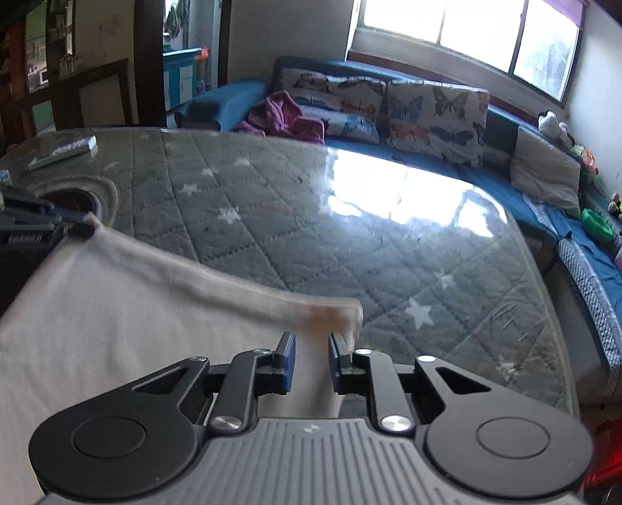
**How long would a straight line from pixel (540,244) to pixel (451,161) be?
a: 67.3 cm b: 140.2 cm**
a: 67.3 cm

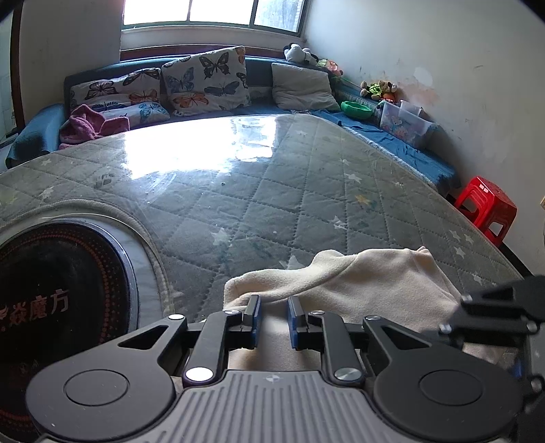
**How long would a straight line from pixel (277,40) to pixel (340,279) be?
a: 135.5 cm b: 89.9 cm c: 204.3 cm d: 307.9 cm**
d: 307.9 cm

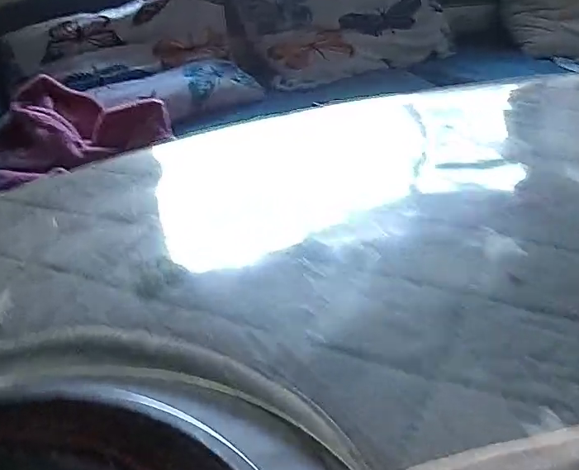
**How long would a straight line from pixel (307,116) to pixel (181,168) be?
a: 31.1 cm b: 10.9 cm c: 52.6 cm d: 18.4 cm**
b: 10.9 cm

